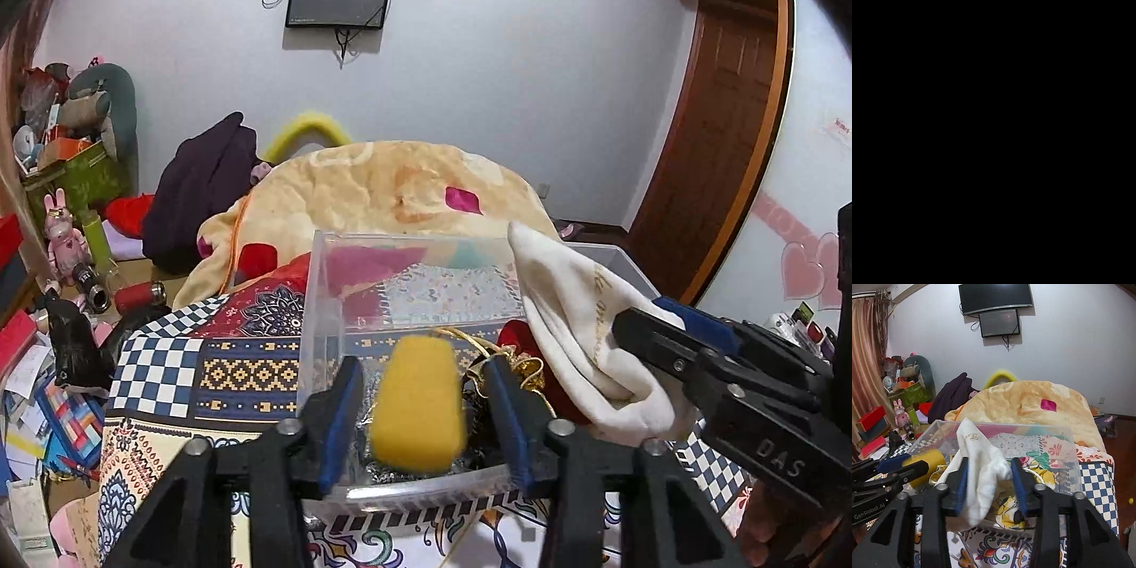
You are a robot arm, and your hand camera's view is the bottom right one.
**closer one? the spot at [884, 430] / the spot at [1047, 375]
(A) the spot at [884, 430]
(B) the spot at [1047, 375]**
A

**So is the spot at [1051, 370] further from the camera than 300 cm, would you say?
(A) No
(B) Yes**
A

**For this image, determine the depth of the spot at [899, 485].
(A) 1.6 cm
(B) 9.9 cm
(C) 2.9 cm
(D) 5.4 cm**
B

